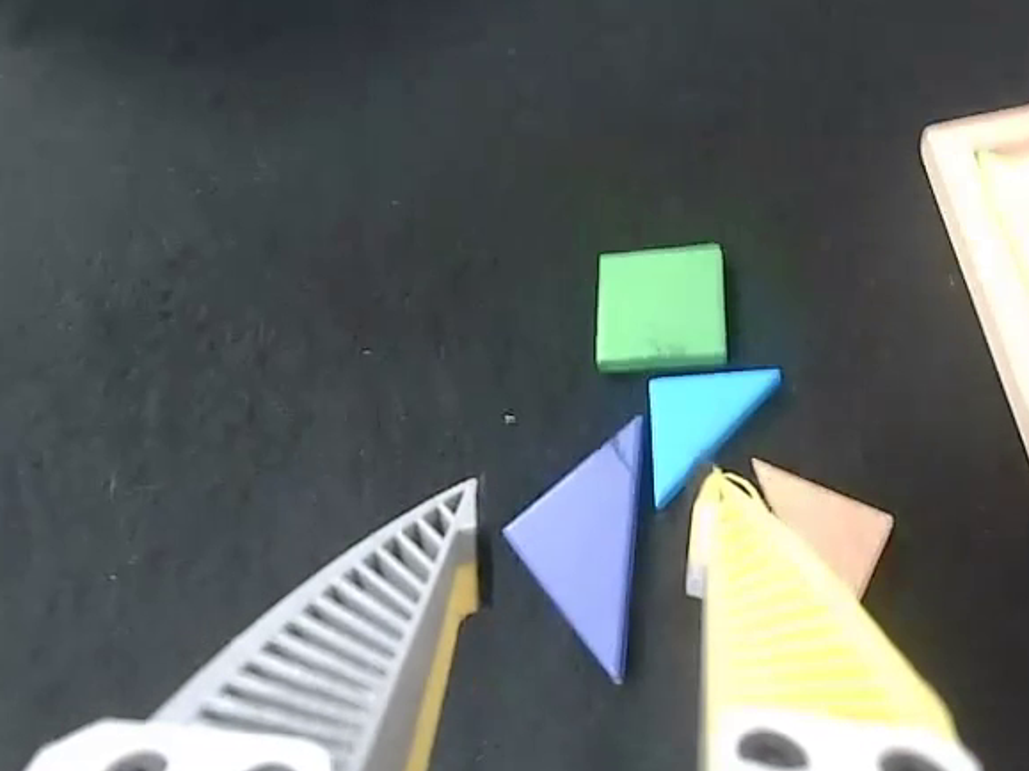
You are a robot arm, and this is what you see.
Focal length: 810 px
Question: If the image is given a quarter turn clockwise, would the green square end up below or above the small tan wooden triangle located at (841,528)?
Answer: above

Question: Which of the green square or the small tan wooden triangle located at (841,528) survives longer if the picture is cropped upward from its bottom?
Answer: the green square

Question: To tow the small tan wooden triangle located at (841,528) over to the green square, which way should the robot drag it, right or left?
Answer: left

